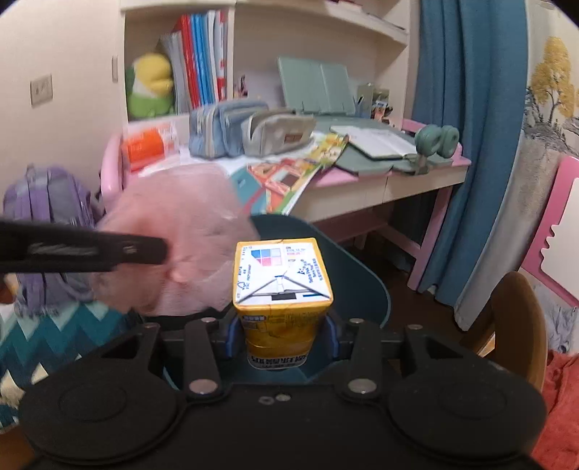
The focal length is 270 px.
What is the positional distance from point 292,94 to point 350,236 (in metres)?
0.73

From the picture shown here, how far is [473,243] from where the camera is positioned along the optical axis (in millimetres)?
903

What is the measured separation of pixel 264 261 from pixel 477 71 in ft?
3.56

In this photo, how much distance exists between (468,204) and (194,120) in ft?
3.33

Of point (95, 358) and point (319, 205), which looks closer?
point (95, 358)

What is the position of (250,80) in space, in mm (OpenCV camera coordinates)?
(-109, -543, 771)

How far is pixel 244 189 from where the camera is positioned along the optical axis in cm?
38.5

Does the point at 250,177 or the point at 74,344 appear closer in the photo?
the point at 250,177

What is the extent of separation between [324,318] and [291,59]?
88.6 centimetres

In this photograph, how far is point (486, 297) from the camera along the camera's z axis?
84.4 cm

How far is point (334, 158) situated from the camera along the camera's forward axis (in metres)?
0.51

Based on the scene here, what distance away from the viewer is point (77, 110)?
0.56 meters

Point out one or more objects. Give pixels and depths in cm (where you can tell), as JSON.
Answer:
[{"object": "yellow drink carton", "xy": [282, 289], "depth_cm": 10.9}, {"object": "blue curtain", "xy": [467, 127], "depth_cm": 77.0}, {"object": "pink desk", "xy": [366, 181], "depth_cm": 53.1}, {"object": "dark teal bin", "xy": [355, 275], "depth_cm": 28.5}, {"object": "purple backpack", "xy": [47, 213]}]

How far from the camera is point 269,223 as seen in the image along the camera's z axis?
1.127ft

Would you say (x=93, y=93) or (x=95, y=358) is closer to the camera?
(x=95, y=358)

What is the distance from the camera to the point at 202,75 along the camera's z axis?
54.1cm

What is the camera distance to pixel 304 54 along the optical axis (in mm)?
805

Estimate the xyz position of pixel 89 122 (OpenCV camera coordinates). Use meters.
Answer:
(-0.591, -0.372, 0.598)
